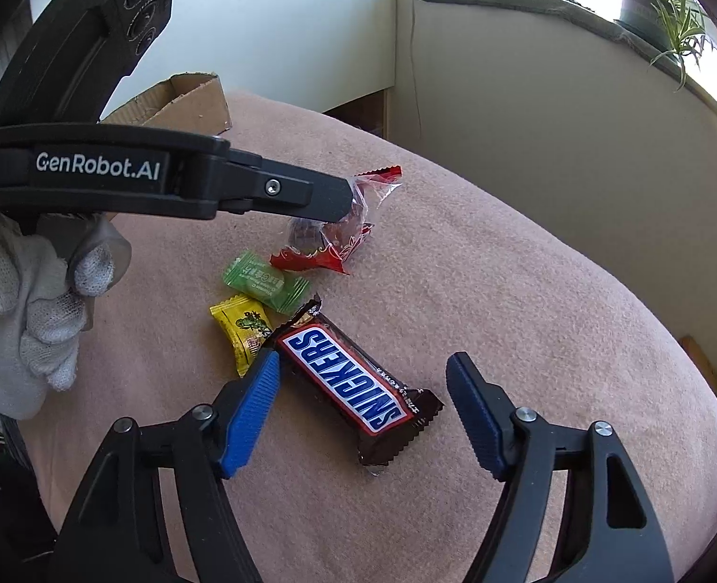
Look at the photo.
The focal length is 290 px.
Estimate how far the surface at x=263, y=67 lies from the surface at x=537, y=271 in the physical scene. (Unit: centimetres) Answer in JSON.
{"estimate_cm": 49.3}
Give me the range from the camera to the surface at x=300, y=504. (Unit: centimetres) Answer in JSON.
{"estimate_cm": 9.8}
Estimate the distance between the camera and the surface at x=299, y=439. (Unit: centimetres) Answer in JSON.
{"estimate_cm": 11.4}
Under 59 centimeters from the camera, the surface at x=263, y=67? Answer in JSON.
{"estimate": true}
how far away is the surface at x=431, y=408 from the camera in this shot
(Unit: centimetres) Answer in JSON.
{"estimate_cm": 11.3}
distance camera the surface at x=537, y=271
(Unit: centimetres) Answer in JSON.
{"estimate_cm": 15.0}
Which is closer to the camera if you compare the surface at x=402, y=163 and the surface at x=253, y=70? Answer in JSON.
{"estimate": "surface at x=402, y=163"}
